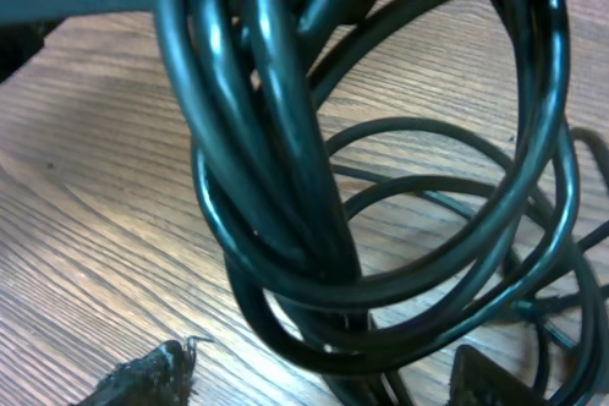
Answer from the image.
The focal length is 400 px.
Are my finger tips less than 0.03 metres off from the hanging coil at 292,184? No
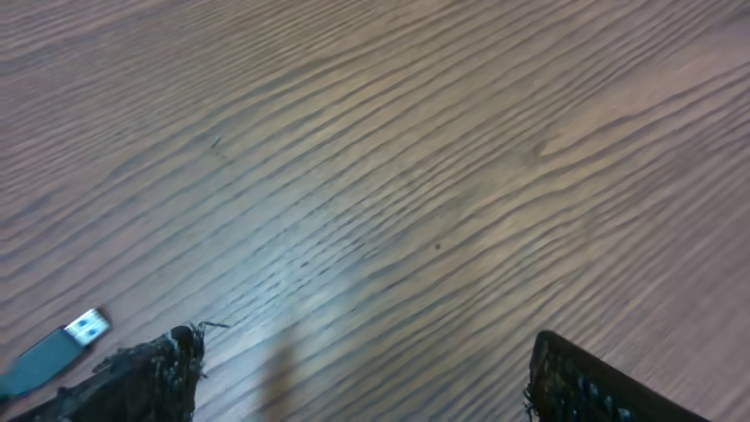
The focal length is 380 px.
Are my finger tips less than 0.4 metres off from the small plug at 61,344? Yes
